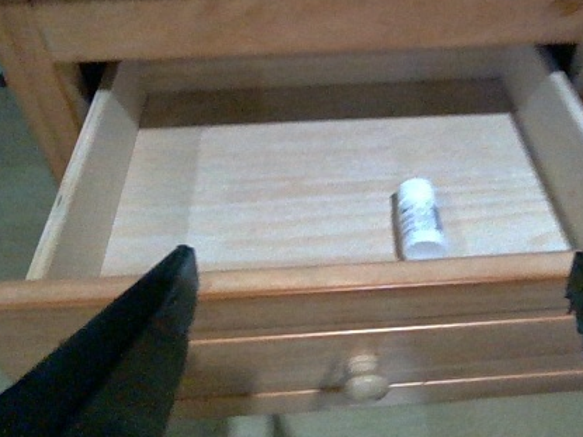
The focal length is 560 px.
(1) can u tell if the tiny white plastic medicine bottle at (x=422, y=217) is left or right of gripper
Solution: That's right.
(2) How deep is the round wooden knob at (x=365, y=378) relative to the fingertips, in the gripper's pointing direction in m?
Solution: Estimated 0.113 m.
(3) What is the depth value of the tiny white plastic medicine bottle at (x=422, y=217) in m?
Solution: The camera is 0.371 m from the tiny white plastic medicine bottle at (x=422, y=217).
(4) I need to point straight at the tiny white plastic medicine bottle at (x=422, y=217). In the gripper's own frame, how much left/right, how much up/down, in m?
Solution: In the gripper's own frame, pointing the fingers straight at the tiny white plastic medicine bottle at (x=422, y=217) calls for a shift of 0.053 m right and 0.153 m down.
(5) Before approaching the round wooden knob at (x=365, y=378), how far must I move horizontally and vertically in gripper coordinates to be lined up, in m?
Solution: To center the round wooden knob at (x=365, y=378) on the tool axis, the gripper moves 0.010 m right and 0.174 m down.
